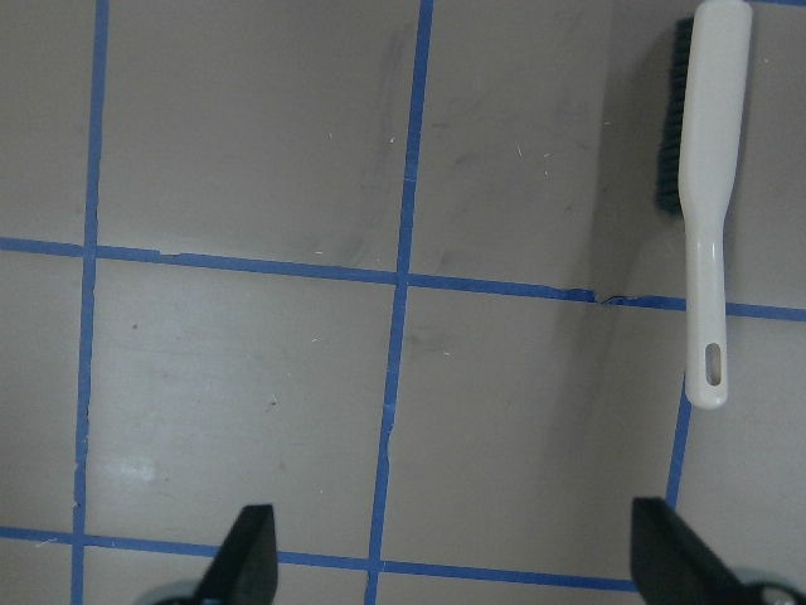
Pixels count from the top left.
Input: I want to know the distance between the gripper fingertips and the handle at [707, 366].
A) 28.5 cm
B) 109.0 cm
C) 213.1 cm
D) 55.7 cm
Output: A)
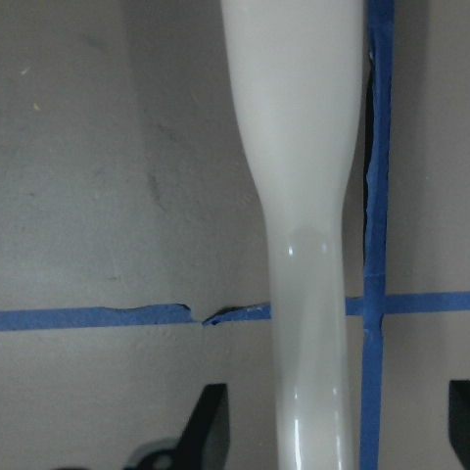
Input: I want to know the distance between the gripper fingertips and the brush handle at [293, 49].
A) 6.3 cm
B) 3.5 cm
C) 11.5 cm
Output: C)
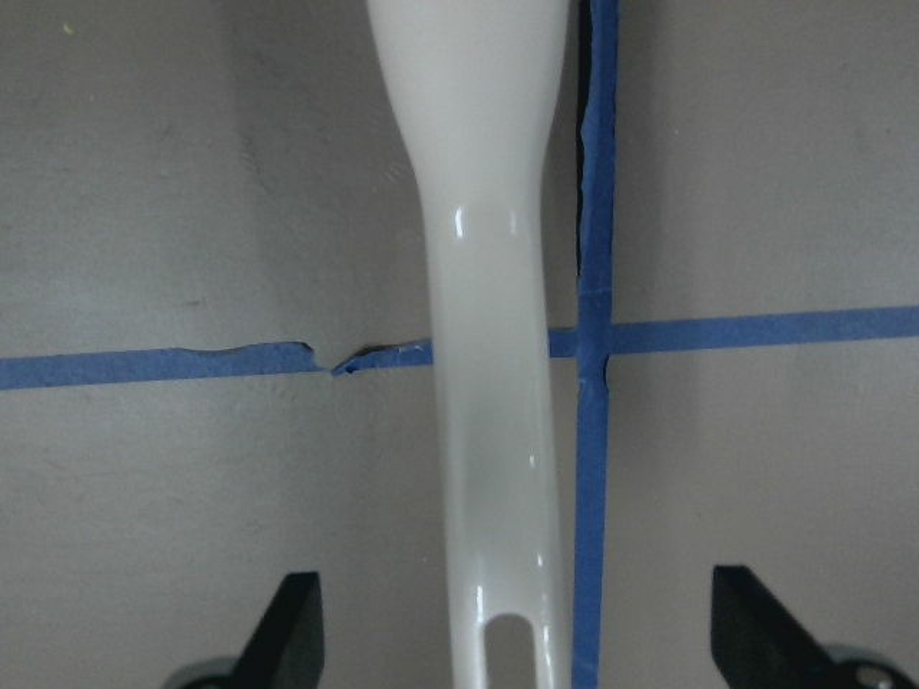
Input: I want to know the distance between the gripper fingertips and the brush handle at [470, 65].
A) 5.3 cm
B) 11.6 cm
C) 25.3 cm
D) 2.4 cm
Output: B)
